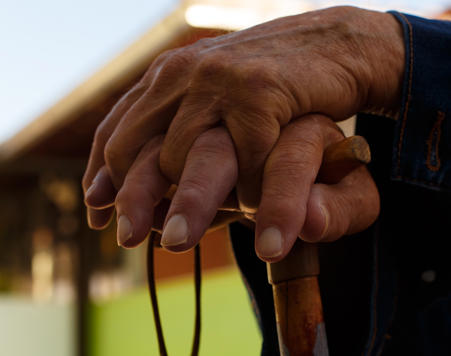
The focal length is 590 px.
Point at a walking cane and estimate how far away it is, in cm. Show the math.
Position in the image: (306, 267)
Edges: (286, 354), (345, 139)
Size in the image = sqrt((345 - 286)^2 + (354 - 139)^2) = 223 px
Real size: about 10.2 cm
Distance from the camera = focal length * real size / size in the image = 590 * 10.2 / 223 = 27.0 cm
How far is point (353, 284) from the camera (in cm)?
34.6
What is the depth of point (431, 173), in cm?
28.8
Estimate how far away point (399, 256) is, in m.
0.345
